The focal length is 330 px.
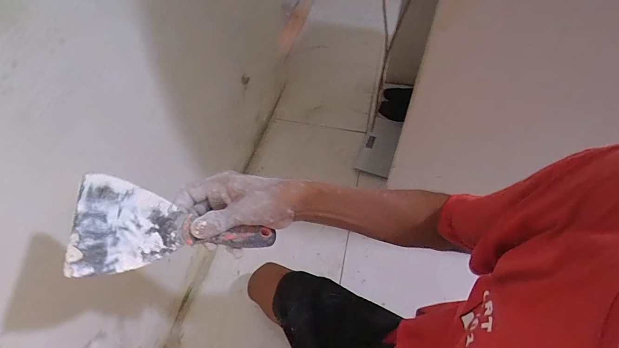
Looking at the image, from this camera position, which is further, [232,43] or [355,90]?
[232,43]

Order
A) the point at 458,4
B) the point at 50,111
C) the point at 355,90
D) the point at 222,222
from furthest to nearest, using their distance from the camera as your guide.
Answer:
the point at 355,90 → the point at 458,4 → the point at 50,111 → the point at 222,222

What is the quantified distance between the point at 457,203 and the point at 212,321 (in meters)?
0.68

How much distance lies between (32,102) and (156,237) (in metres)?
0.23

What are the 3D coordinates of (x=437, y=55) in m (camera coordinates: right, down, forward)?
(0.190, -0.177, 0.496)

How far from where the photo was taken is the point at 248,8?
140.5 centimetres

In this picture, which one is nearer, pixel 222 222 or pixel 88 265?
pixel 88 265

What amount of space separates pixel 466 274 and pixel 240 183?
0.71 meters

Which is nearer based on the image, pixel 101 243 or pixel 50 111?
pixel 101 243

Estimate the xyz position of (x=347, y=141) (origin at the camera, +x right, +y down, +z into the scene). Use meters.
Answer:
(0.134, -0.115, 1.166)

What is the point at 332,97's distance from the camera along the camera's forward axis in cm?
143.0

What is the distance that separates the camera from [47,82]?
1.278ft

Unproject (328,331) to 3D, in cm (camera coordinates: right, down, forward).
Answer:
(3.5, 29.6, 62.3)

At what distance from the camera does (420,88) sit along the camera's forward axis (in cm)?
58.0

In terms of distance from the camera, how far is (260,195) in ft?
1.15

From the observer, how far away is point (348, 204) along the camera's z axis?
0.40 m

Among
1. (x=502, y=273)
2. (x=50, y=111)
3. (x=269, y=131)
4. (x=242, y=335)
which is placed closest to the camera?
(x=502, y=273)

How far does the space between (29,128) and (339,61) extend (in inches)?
44.53

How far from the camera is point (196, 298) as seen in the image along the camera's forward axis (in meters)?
0.85

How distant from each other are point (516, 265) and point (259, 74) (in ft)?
4.80

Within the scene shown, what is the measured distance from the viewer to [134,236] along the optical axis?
313 millimetres

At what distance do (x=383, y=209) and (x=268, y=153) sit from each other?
2.606ft

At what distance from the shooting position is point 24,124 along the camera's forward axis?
372 millimetres
